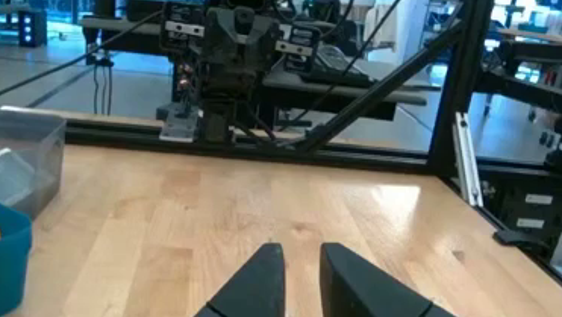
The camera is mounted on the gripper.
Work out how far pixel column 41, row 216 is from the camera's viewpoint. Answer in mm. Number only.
494
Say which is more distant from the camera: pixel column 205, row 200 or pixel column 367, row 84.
pixel column 367, row 84
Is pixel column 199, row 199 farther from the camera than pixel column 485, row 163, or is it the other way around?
pixel column 485, row 163
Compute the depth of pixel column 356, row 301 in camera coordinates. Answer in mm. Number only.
78
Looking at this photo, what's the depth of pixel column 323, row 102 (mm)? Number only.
1059
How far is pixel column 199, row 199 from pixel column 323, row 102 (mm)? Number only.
532
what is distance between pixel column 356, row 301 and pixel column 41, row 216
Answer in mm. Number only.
493
